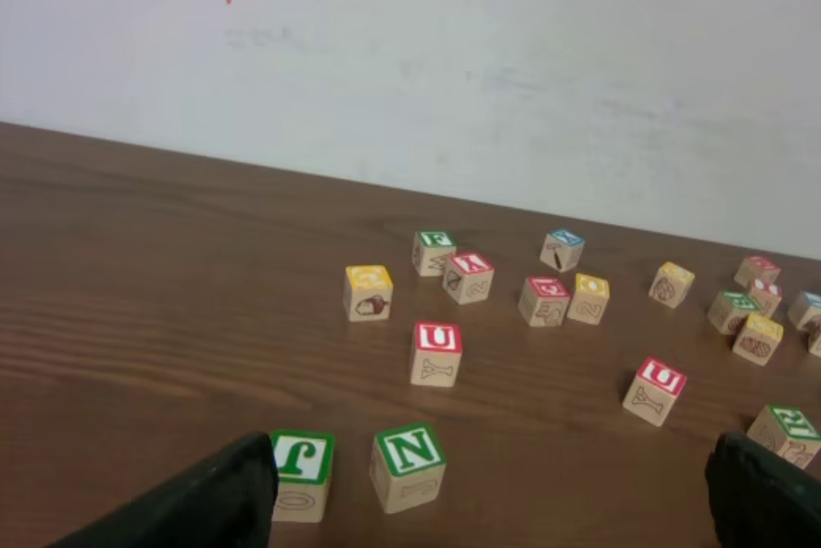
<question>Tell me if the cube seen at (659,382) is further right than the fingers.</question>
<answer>yes</answer>
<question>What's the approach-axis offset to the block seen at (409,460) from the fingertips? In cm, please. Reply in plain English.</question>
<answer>In the gripper's forward direction, the gap from the tips to the block seen at (409,460) measures 11.9 centimetres.</answer>
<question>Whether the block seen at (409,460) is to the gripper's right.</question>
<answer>no</answer>
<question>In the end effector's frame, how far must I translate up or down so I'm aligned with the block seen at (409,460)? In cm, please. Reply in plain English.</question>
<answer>The TCP, moving up or down in gripper coordinates to center on the block seen at (409,460), needs to go 12.0 centimetres down.</answer>
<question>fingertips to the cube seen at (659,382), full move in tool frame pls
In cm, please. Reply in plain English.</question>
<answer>In the end effector's own frame, reaching the cube seen at (659,382) takes a move of 11.7 centimetres right, 14.5 centimetres down and 21.4 centimetres forward.</answer>
